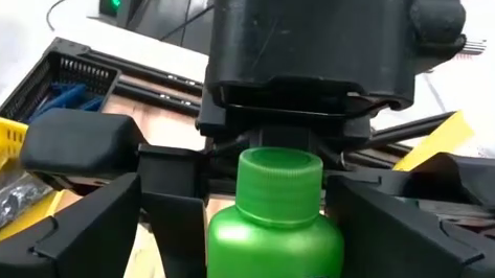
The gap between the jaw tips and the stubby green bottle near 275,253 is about 1.1in.
